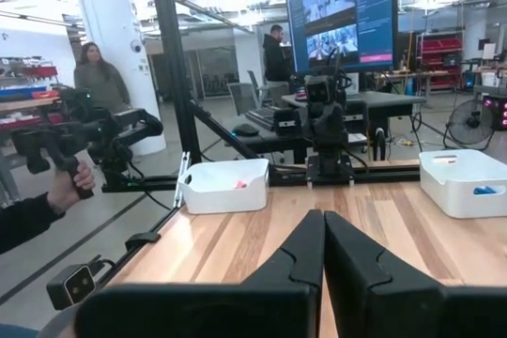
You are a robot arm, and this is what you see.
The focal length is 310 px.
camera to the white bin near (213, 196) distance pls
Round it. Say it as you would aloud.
twenty-six inches
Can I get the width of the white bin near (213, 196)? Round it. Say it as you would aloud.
seven inches
